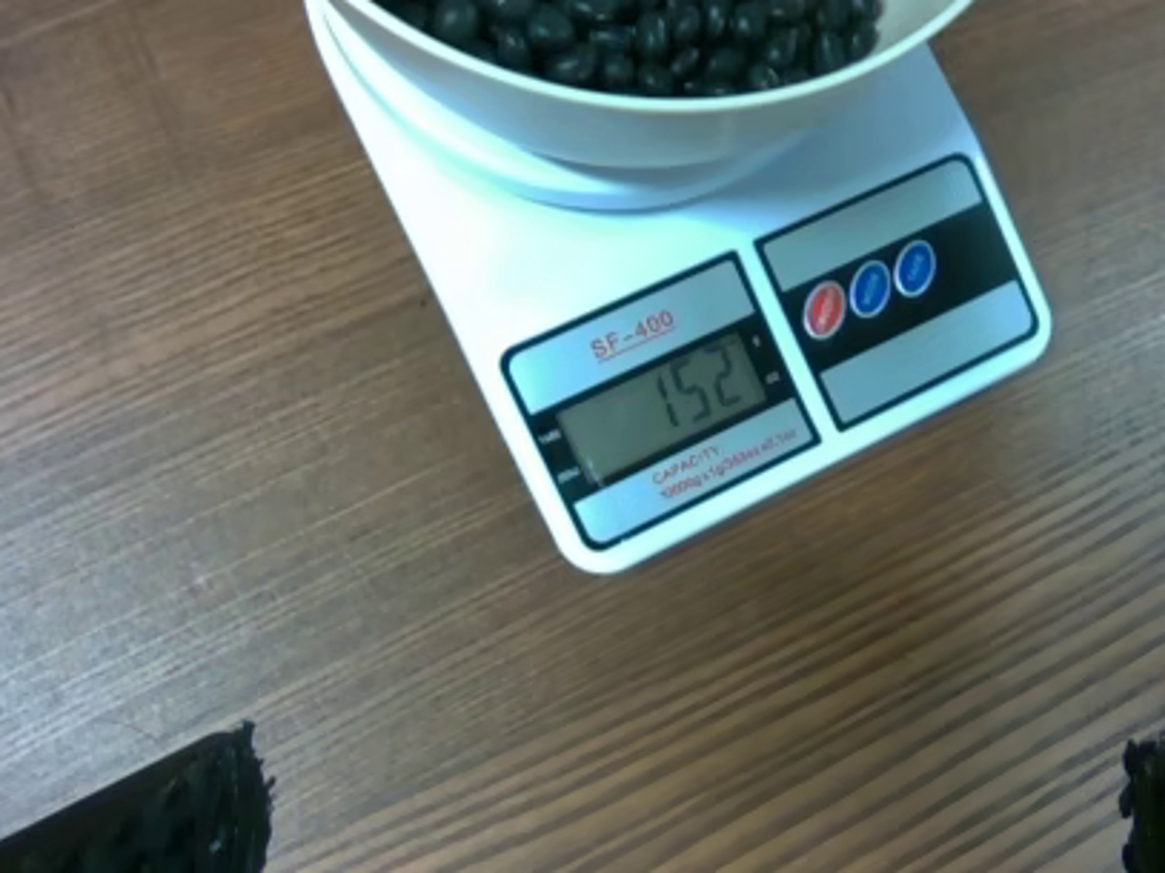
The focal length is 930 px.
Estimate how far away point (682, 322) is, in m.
0.24
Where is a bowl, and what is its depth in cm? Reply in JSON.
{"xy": [605, 130], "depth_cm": 17.3}
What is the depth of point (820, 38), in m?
0.21
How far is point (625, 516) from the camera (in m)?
0.24
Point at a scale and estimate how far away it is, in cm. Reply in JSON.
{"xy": [737, 313], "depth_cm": 24.4}
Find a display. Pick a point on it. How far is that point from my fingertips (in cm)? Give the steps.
Where the fingertips would meet: at (710, 792), depth ≈ 9.5 cm
Display: at (694, 390), depth ≈ 24.2 cm
Ahead = object depth − fingertip depth = 24.2 − 9.5 = 14.7 cm
Right of the fingertips ≈ -0.6 cm
Down from the fingertips ≈ -5.3 cm
Total distance = √(ahead² + right² + down²) = √(14.7² + (-0.6)² + (-5.3)²) = 15.6 cm
